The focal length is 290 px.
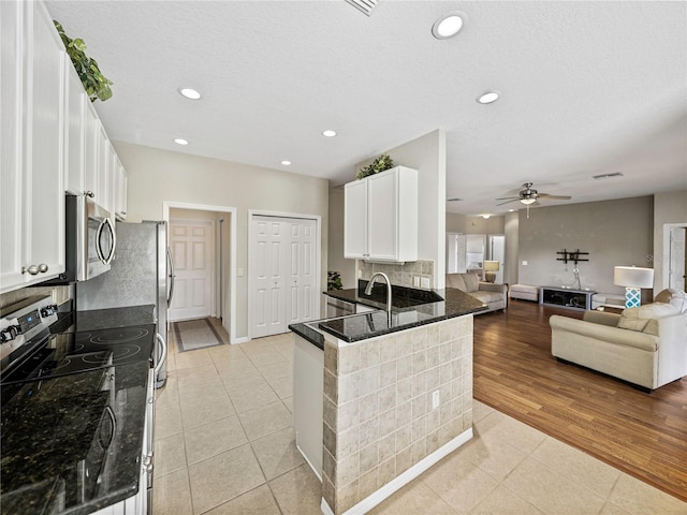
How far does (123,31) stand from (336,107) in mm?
1461

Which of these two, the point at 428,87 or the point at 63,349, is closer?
the point at 63,349

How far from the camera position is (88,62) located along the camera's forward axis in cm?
150

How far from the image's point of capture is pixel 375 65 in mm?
1899

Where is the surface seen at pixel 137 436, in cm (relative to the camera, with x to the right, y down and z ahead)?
(-64, 56, 89)

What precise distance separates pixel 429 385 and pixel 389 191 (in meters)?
1.96

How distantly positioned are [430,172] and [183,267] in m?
4.95

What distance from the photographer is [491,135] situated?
3.07 meters

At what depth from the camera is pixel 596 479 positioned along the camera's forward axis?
1.84m

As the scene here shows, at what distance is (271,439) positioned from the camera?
2.20 m

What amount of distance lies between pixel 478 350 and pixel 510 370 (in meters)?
0.71

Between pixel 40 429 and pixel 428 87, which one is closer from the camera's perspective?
pixel 40 429

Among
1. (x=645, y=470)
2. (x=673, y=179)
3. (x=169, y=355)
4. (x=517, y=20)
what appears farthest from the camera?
(x=673, y=179)

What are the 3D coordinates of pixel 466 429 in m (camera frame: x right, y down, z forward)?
(0.94, 1.32, 2.19)

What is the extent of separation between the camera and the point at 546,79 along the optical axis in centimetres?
204

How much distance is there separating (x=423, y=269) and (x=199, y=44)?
8.56ft

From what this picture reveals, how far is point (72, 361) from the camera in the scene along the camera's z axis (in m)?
1.45

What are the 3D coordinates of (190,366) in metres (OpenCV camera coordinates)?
(-1.87, 1.33, 3.49)

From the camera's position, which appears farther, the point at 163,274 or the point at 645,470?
the point at 163,274

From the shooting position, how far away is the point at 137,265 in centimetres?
269

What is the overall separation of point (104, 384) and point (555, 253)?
9304 millimetres

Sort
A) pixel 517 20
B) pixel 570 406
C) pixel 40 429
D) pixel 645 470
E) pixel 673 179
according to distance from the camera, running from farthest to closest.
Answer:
1. pixel 673 179
2. pixel 570 406
3. pixel 645 470
4. pixel 517 20
5. pixel 40 429

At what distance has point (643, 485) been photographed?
179 centimetres
